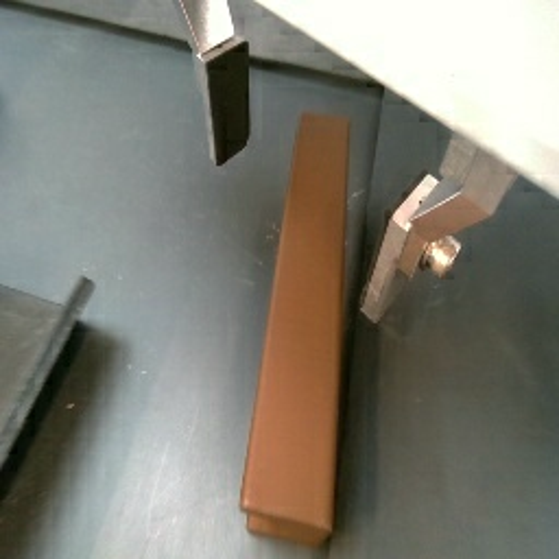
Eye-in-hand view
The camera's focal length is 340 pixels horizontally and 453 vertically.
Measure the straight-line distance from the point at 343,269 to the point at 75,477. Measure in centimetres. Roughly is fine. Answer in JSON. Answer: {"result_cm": 13}
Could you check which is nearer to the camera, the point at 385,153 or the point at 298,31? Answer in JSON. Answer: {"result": "point at 385,153"}
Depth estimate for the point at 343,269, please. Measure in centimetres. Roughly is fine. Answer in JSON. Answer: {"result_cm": 14}
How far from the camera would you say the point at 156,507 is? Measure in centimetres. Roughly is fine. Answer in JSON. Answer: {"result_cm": 14}
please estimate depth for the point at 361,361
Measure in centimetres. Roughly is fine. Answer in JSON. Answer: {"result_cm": 16}
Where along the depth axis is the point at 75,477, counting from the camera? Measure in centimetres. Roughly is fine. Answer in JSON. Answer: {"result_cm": 15}
